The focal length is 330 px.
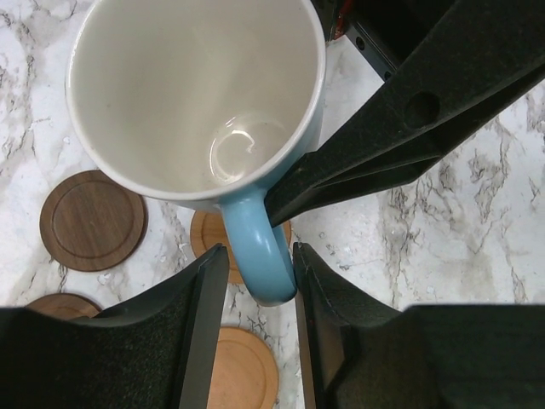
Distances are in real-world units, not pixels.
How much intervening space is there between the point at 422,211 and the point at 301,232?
0.121 m

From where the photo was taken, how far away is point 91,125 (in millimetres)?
107

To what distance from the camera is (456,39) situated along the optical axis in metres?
0.068

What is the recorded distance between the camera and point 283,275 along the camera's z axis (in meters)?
0.101

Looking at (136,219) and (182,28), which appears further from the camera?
(136,219)

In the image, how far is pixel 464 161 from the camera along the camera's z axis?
338mm

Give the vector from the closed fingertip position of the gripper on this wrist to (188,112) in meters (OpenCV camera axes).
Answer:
(-0.034, -0.065, 0.009)

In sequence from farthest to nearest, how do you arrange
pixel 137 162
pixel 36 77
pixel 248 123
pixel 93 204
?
pixel 36 77, pixel 93 204, pixel 248 123, pixel 137 162

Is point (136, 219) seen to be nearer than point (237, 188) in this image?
No

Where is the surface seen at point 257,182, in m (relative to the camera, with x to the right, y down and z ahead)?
(-0.005, -0.008, 0.096)

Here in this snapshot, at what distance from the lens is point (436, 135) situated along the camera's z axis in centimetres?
11.1

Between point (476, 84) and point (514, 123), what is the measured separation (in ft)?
1.174

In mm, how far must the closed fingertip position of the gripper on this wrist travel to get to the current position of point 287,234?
156

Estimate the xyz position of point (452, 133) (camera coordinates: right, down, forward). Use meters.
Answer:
(0.056, -0.024, 0.105)

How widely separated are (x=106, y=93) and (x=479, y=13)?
113 mm

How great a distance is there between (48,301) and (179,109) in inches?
8.90

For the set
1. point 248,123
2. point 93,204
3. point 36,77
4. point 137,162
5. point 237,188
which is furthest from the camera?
point 36,77

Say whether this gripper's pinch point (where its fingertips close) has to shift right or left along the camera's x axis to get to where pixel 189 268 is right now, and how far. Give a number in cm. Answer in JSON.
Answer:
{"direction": "left", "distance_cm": 2.1}

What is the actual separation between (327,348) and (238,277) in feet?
0.782

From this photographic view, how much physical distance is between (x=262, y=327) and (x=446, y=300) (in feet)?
0.572

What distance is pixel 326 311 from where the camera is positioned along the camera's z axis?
2.94 inches

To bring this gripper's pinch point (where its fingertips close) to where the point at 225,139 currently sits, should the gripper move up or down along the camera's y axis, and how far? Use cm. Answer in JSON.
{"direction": "up", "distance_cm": 5.5}

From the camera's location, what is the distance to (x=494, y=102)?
0.282 ft

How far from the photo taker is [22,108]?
0.307m

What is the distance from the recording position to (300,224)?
0.312 m

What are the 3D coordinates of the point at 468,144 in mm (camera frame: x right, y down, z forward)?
(199, -66, 341)
